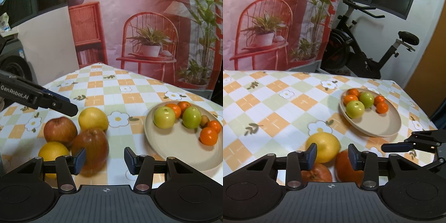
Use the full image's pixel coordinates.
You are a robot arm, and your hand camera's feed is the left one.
Range to the dark machine at (13,68)? Reply in plain English.
Along the camera's viewing axis, the dark machine at (13,68) is 87.8 cm out.
Taking the surface at (88,113) as the closer one, how much farther is the surface at (70,36)? Reply in plain English.
Measured from the camera, the surface at (70,36) sits behind the surface at (88,113) by 73.8 cm.
Judging from the image, how far is the dark machine at (13,68) from the beige plate at (179,147)? Reply in plain English.
The 3D distance between the dark machine at (13,68) and the beige plate at (179,147) comes to 131.4 cm.
Camera-to-beige plate at (179,147) range? Reply in plain English.
The depth of the beige plate at (179,147) is 21.1 cm.
